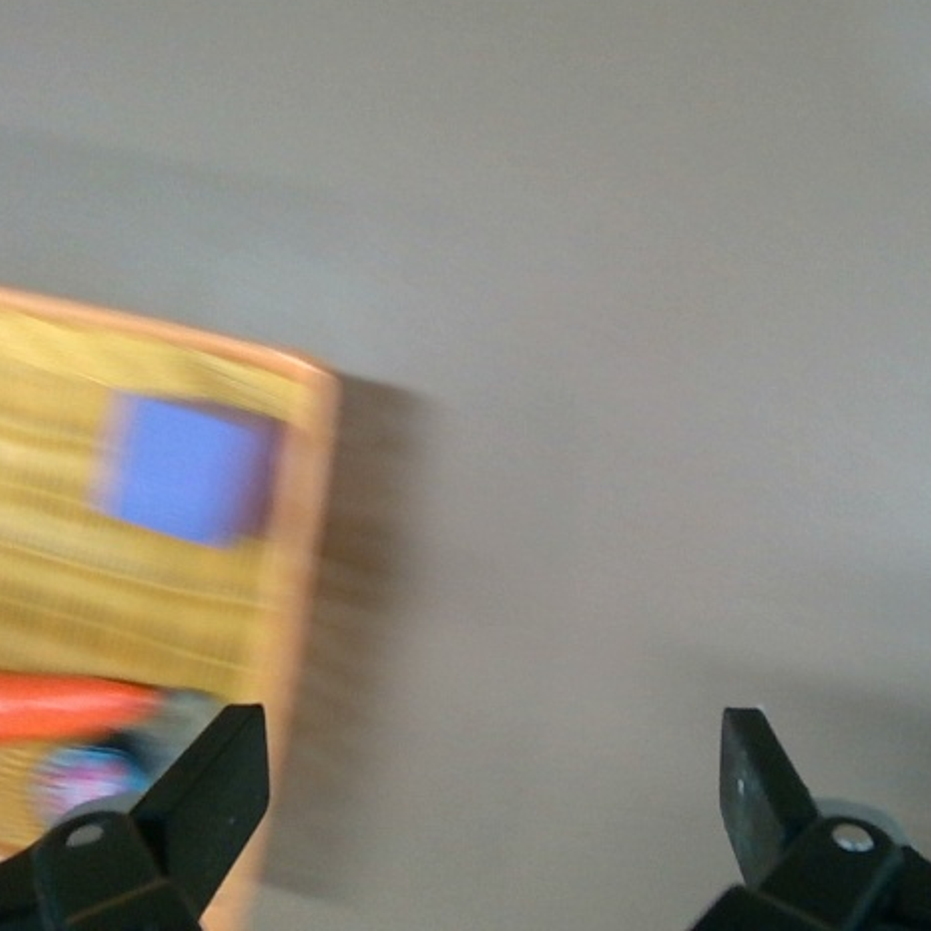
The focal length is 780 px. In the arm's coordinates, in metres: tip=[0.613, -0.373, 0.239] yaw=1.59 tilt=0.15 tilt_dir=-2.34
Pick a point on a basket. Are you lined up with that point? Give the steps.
Basket: pixel (20, 581)
Spot straight below the gripper: (574, 587)
Offset right in the picture ≈ -0.319 m
Offset up in the picture ≈ 0.005 m
Picture right, in the arm's axes = (cos(yaw), sin(yaw)) = (cos(1.59), sin(1.59)) = (-0.019, 1.000)
Picture up, in the arm's axes = (-sin(yaw), cos(yaw)) = (-1.000, -0.019)
Move = offset right × picture right + offset up × picture up = -0.319 × (-0.019, 1.000) + 0.005 × (-1.000, -0.019) = (0.001, -0.319) m
Goal = tip + move = (0.613, -0.373) + (0.001, -0.319) = (0.614, -0.692) m
Length of the move = √(0.001² + (-0.319)²) = 0.319 m
Lined up (within 0.02 m)? 0.319 ≥ 0.02, so no
